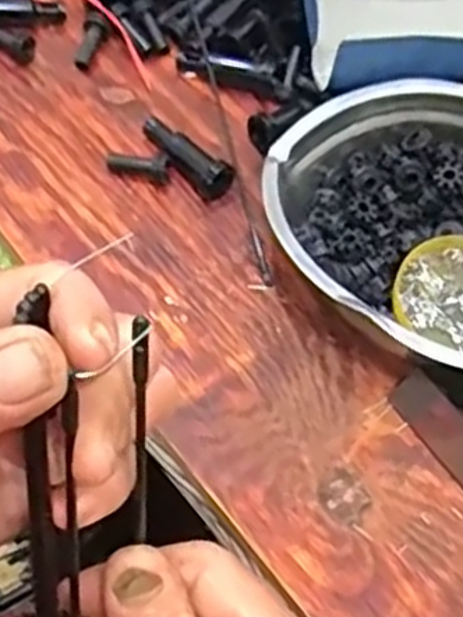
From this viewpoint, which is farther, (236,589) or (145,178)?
(145,178)

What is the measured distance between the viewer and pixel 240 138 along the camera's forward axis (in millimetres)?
606

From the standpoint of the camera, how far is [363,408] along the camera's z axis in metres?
0.509

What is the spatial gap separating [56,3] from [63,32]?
0.91 inches

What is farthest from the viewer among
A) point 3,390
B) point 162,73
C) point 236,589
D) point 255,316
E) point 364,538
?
point 162,73

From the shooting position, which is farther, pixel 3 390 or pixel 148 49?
pixel 148 49

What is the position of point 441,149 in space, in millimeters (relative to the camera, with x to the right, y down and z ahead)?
(131, -99, 570)

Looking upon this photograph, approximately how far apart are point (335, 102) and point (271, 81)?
8.3 cm

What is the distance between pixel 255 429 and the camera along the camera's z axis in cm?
49.8

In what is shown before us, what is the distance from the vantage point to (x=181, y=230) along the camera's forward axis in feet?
1.862

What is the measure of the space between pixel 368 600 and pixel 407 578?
25 millimetres

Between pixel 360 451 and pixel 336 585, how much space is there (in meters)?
0.078

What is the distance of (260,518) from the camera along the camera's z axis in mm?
466

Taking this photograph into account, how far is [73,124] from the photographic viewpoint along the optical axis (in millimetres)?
603

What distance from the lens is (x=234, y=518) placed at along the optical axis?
464 mm

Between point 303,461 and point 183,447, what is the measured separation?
6.6 centimetres

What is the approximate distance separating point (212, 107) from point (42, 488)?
413 mm

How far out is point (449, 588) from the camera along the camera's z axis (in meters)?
0.458

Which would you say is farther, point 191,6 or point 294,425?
point 191,6

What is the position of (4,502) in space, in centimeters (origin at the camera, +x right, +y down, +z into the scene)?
(-7.0, 6.0, 28.1)

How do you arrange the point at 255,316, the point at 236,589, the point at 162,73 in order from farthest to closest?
the point at 162,73, the point at 255,316, the point at 236,589

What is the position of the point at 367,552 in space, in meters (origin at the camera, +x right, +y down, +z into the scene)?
(0.072, 0.129, 0.465)

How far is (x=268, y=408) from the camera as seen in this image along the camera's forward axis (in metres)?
0.505
